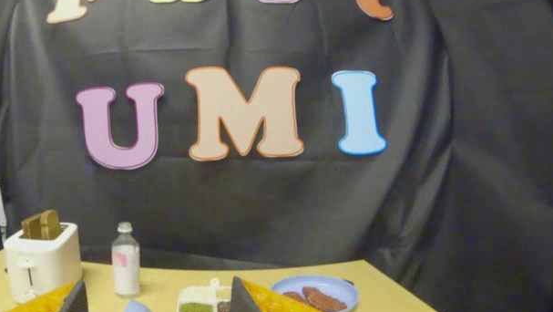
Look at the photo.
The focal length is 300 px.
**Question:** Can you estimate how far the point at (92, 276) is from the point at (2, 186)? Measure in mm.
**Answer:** My estimate is 554 millimetres.

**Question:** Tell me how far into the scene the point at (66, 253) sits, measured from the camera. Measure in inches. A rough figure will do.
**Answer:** Its depth is about 18 inches.

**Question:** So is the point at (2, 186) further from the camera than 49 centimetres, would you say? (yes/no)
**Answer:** Yes

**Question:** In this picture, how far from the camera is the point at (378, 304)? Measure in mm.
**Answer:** Looks like 602 millimetres.

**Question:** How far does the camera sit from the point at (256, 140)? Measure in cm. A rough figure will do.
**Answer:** About 97 centimetres from the camera.

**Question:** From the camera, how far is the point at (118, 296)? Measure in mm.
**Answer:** Approximately 528 millimetres.

